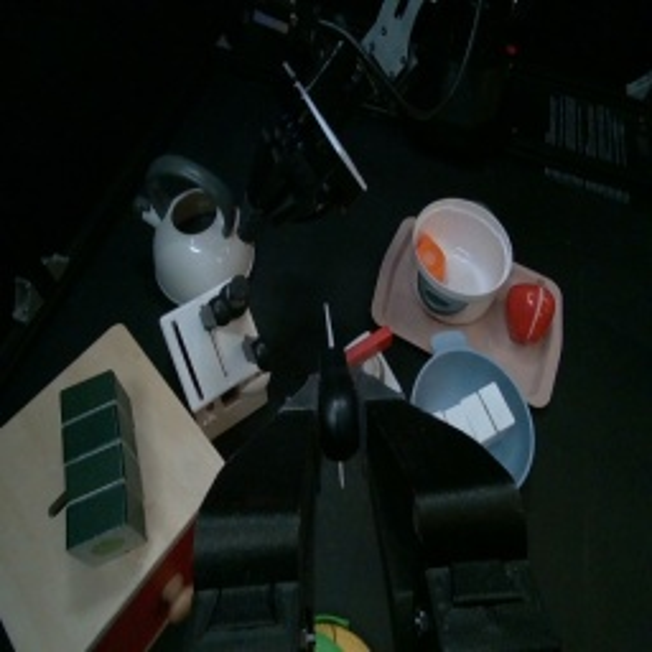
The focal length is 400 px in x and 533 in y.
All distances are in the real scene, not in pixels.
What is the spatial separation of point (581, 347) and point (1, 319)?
2.170 ft

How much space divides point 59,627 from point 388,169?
1.730 feet

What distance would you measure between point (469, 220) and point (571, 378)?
0.182 m

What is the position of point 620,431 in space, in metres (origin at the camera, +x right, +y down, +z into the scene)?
(0.323, 0.085, 0.435)

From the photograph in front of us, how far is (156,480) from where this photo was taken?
0.879 ft

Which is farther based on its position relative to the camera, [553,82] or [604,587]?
[553,82]

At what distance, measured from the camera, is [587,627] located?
36.1cm

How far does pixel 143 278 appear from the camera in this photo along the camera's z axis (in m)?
0.492

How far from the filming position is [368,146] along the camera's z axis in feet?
1.974

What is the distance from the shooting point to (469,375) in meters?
0.414

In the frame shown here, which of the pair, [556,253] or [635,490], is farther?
[556,253]

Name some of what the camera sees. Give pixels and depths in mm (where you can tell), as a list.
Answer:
- wooden board (103,485): 233 mm
- blue bowl (449,378): 414 mm
- blade (329,324)
- white bowl (464,255): 507 mm
- red tray (523,383)

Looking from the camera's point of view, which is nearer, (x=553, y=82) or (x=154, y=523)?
(x=154, y=523)

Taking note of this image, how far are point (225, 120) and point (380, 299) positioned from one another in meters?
0.336

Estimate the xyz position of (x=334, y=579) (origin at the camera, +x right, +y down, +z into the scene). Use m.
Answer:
(0.007, 0.173, 0.366)

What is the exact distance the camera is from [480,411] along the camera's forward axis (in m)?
0.381

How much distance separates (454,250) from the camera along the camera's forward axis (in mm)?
513

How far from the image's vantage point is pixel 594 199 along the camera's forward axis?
572 mm
